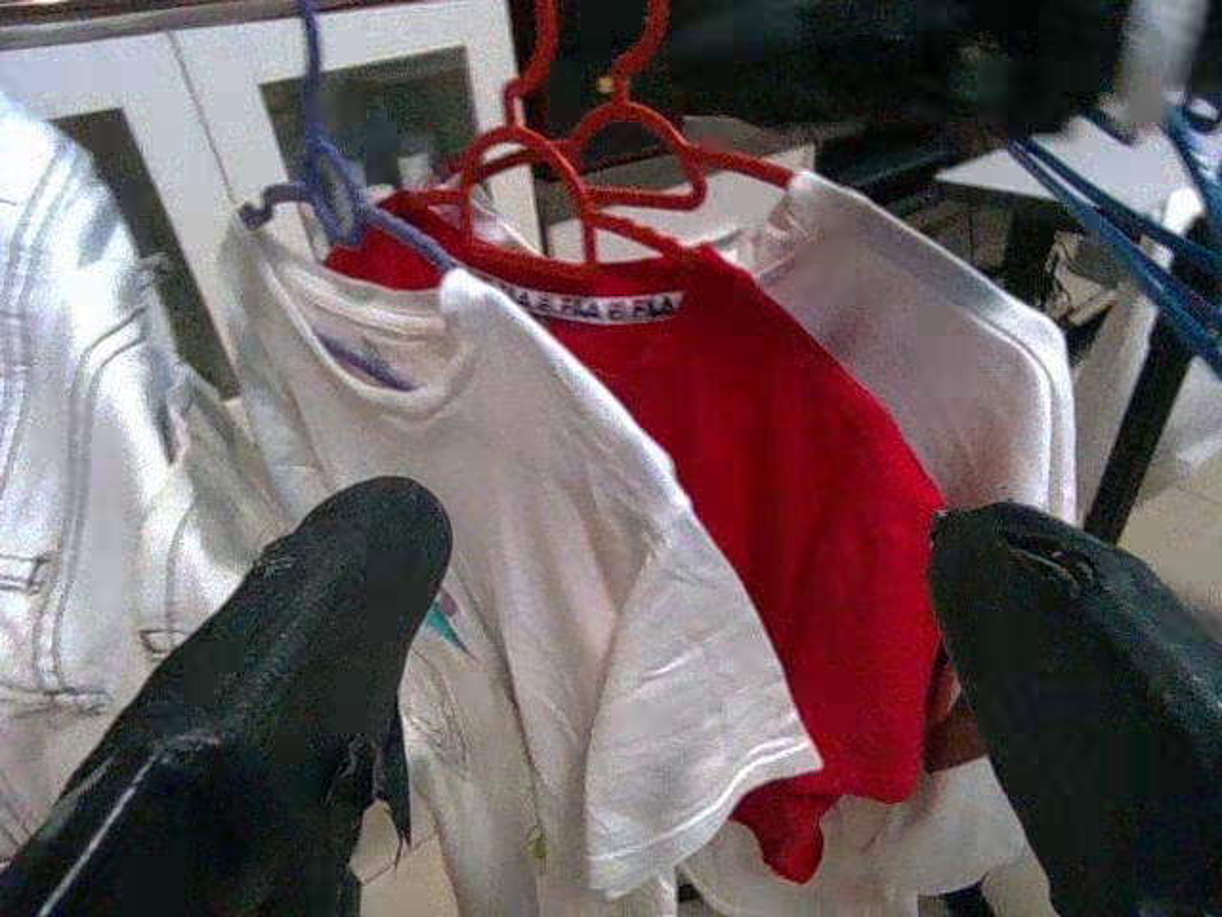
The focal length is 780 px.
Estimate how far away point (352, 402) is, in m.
0.379
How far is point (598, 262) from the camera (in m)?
0.348
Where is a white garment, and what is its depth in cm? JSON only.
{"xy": [596, 597], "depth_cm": 31.7}
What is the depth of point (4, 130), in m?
0.241
